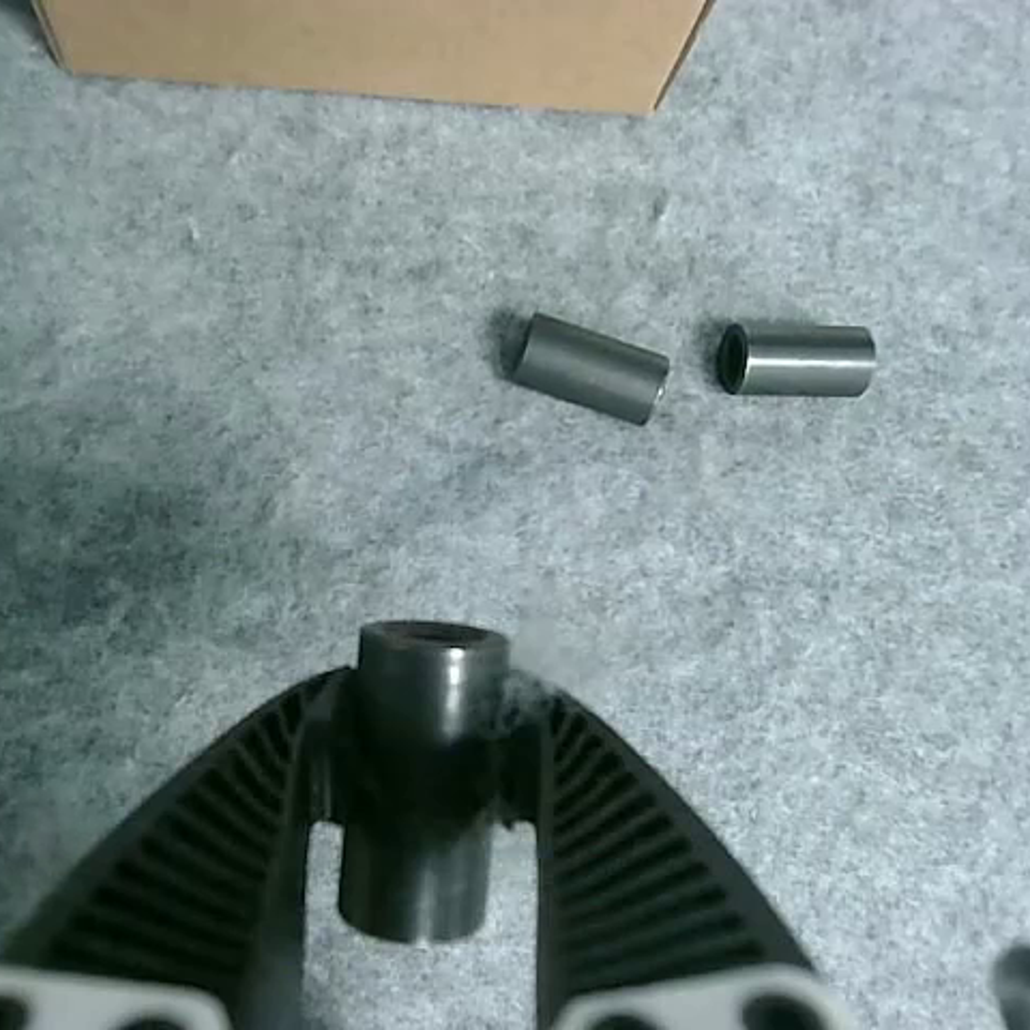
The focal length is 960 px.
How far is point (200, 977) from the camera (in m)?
0.078
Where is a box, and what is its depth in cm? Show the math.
Pixel: (576, 54)
Edge pixels: (59, 56), (683, 56)
Apparent span = 683 - 59 = 624 px
Actual span ~ 15.1 cm
Distance = focal length * actual span / apparent span = 960 * 15.1 / 624 = 23.2 cm
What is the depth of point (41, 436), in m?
0.214
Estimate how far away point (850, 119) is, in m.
0.275
